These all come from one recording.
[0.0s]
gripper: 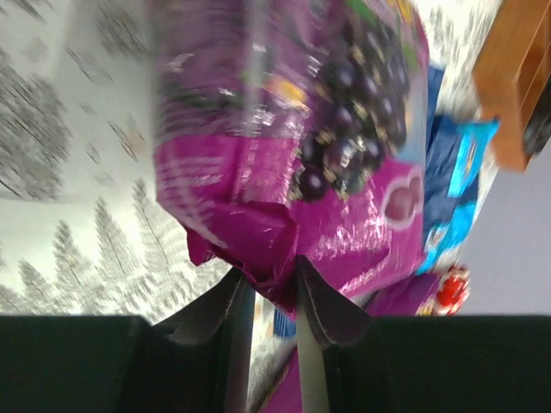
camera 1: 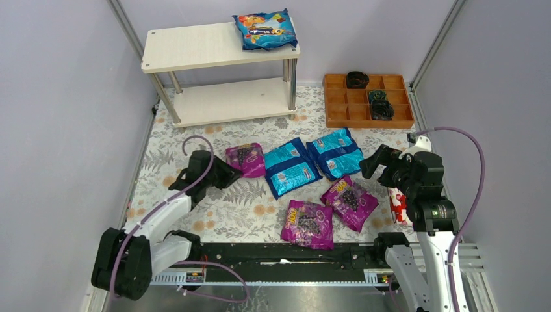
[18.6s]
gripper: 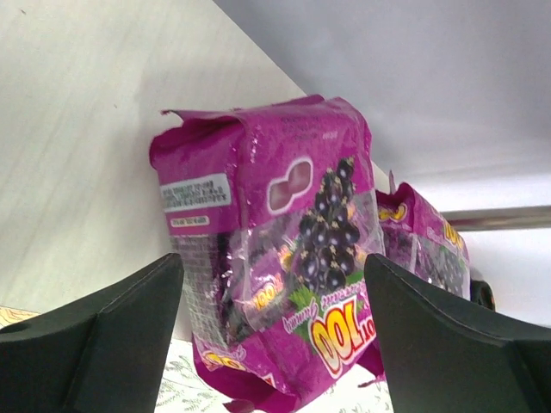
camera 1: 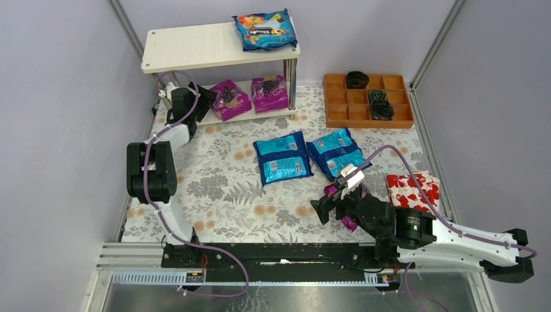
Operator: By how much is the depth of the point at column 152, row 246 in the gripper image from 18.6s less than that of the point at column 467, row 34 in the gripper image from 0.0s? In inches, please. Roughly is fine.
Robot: 8 inches.
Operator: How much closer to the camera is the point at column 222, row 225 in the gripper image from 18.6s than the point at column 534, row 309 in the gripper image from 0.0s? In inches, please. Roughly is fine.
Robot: 21 inches.
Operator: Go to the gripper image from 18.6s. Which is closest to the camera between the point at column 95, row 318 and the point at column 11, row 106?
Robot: The point at column 95, row 318.
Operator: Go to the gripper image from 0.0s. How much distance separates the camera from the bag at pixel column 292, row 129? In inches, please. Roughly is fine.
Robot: 5 inches.
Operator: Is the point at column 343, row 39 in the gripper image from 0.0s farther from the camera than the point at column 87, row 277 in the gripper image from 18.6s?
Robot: No.
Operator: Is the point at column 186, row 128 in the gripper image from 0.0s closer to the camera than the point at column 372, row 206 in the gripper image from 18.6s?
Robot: Yes.
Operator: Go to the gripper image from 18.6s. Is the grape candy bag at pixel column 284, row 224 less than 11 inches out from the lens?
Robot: Yes.
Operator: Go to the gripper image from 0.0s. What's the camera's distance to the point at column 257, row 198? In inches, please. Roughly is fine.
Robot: 5 inches.
